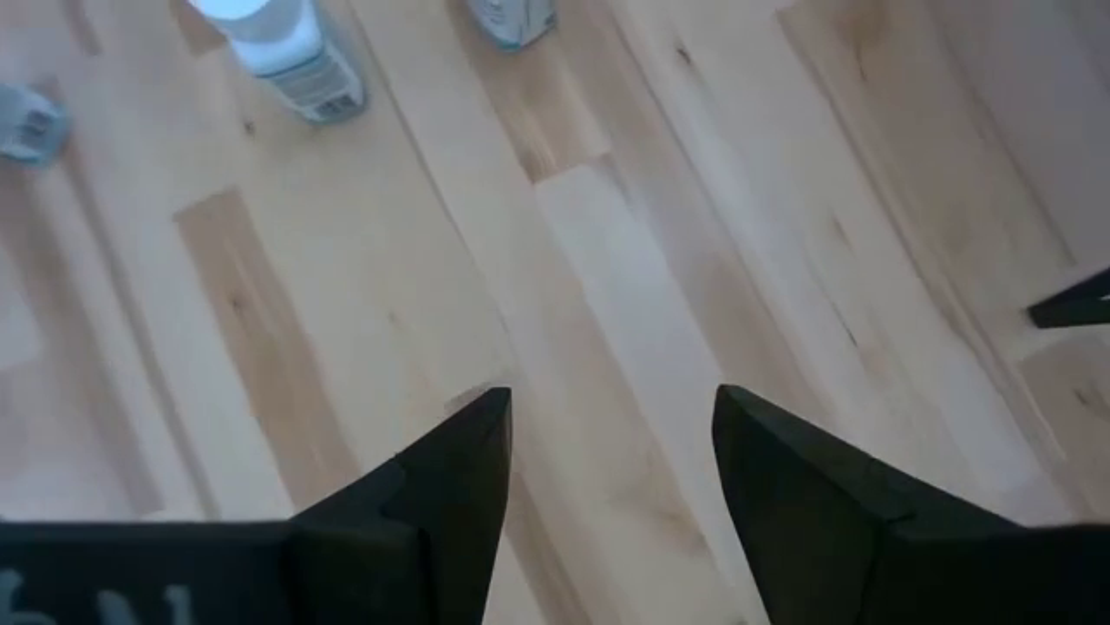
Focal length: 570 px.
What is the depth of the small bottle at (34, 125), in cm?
27.7
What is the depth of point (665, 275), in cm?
28.2
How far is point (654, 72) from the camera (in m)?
0.292
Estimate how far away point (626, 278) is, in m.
0.283
